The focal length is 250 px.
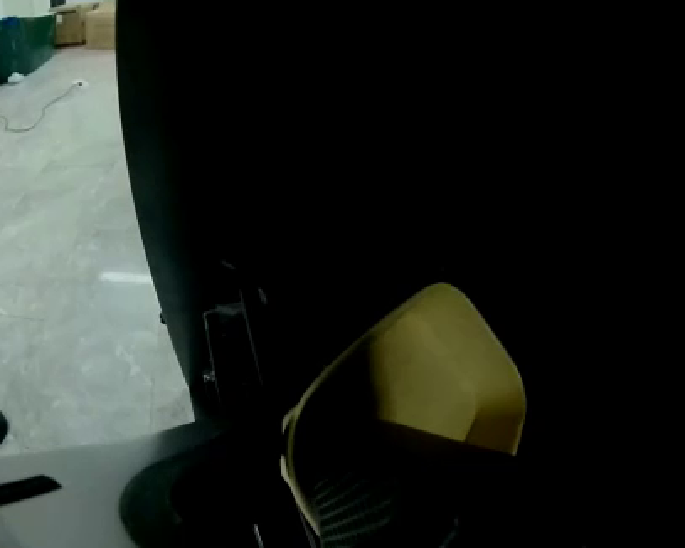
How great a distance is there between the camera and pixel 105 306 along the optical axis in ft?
2.010

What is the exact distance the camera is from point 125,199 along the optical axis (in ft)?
2.761

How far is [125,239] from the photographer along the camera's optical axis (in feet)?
2.493

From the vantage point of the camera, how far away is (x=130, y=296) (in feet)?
2.220

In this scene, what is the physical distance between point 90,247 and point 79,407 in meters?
0.585

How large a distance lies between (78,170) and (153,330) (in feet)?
3.136

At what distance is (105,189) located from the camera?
81.3cm

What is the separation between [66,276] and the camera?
1.887 feet

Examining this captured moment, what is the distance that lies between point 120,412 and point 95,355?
19.9 centimetres

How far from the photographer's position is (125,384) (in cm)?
54.6

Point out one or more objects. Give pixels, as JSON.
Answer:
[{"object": "yellow container", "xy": [433, 377]}]

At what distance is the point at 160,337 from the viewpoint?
0.670m

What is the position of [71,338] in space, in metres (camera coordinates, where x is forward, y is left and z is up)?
(0.508, 0.834, -0.201)

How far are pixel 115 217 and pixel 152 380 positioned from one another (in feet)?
2.282

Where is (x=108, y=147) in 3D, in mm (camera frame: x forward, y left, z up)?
(933, 1211, 715)
